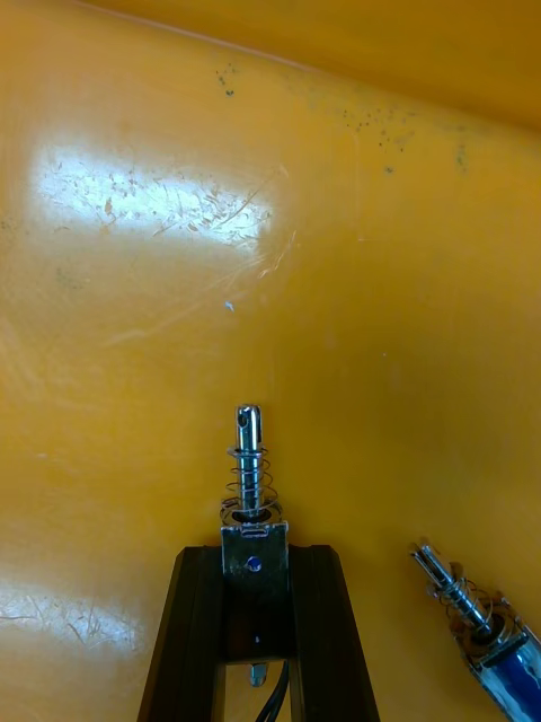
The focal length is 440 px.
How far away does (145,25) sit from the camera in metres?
0.095

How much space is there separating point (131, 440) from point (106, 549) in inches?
1.11

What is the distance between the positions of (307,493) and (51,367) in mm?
66

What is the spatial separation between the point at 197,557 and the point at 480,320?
0.266 ft

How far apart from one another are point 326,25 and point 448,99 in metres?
0.030

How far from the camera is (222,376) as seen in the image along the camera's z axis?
101mm

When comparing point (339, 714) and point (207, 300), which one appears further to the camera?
point (207, 300)

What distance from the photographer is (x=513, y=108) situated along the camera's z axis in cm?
9.2

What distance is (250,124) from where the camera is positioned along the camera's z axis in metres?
0.096

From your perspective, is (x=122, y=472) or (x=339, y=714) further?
(x=122, y=472)

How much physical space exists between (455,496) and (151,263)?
88 millimetres

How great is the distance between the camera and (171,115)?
0.317ft

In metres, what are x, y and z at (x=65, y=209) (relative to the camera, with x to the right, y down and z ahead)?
(-0.044, -0.032, 0.099)

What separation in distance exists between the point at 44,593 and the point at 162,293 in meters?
0.079

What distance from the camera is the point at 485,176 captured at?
0.095m

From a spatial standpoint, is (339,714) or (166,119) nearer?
(339,714)

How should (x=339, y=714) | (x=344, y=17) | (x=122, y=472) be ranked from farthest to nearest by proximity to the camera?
(x=122, y=472)
(x=344, y=17)
(x=339, y=714)

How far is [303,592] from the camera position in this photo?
0.085m

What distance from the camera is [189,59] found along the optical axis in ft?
0.313

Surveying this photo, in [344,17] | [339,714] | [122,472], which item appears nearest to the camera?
[339,714]

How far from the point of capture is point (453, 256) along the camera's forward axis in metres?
0.097

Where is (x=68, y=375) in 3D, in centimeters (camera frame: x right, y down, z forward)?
(-4.5, 0.6, 10.3)

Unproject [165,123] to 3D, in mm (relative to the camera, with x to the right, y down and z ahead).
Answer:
(-21, -50, 97)
